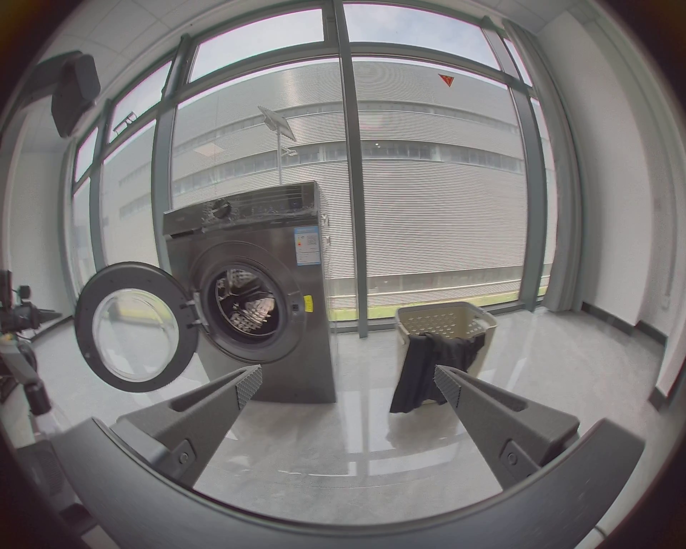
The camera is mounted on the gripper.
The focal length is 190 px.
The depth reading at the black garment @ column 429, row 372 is 51.2 centimeters.
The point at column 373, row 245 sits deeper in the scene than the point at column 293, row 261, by 62.6 centimeters.
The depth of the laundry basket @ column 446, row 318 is 78.1 centimeters.
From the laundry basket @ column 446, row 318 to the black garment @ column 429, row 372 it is 35.5 centimeters.
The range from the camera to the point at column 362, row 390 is 75.3 centimeters.
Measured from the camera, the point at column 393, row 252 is 116.7 centimeters away.
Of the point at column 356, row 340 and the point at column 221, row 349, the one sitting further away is the point at column 356, row 340.
